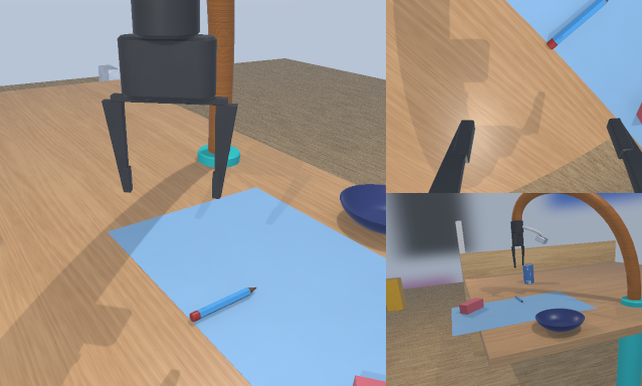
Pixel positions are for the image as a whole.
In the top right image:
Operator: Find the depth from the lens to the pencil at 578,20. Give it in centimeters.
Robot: 24.5 centimeters
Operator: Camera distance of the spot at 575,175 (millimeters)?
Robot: 1635 millimeters
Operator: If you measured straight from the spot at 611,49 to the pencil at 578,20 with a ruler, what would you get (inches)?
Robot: 2.6 inches
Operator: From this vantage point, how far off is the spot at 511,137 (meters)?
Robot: 0.366 meters
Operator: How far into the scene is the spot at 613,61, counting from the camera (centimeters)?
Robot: 28.8 centimeters
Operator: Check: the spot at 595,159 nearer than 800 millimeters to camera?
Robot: no
